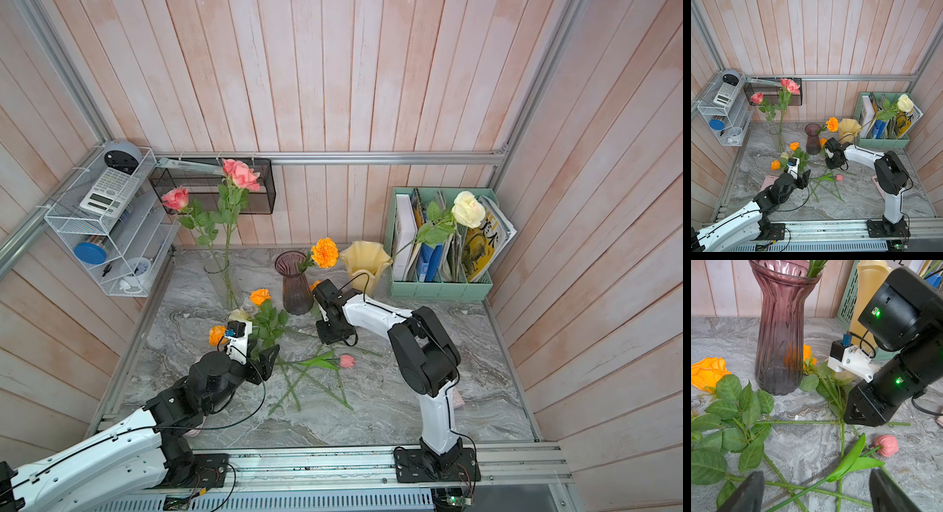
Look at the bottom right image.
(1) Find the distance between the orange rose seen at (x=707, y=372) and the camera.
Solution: 26.9 cm.
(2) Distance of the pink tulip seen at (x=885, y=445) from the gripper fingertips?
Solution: 23.4 cm.
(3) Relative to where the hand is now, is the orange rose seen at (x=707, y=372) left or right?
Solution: Left.
